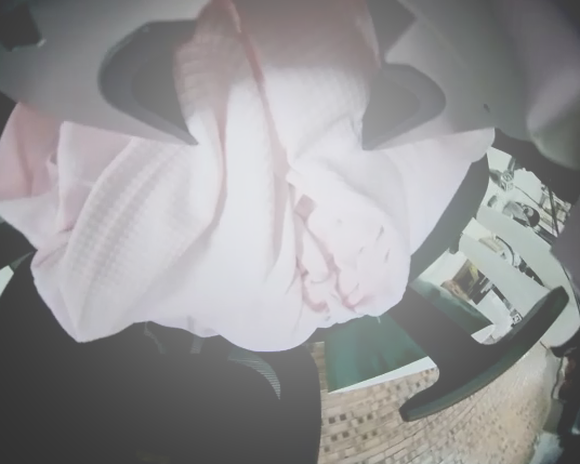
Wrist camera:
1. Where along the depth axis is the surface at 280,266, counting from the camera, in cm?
11.2 cm.
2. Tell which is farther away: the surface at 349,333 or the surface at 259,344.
The surface at 349,333.
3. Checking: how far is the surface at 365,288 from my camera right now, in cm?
12.4 cm.
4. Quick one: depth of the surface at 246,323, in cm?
13.1 cm.
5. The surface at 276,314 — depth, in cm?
12.7 cm.
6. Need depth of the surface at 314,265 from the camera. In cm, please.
11.7 cm.
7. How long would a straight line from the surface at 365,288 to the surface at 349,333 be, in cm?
99.9 cm.
